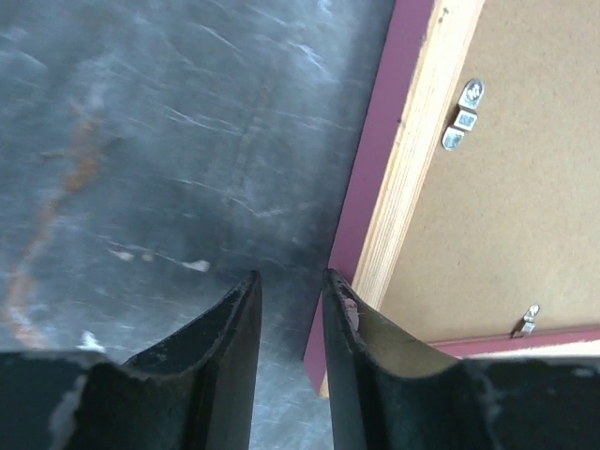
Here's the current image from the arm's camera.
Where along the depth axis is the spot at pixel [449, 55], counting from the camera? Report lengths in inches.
4.6 in

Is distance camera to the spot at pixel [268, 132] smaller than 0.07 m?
no

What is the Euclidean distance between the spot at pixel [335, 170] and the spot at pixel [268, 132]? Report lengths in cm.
2.8 cm

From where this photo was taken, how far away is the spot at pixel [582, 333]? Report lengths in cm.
22.9 cm

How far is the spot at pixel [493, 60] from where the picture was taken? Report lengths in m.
0.136 m

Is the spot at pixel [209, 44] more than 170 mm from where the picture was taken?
no

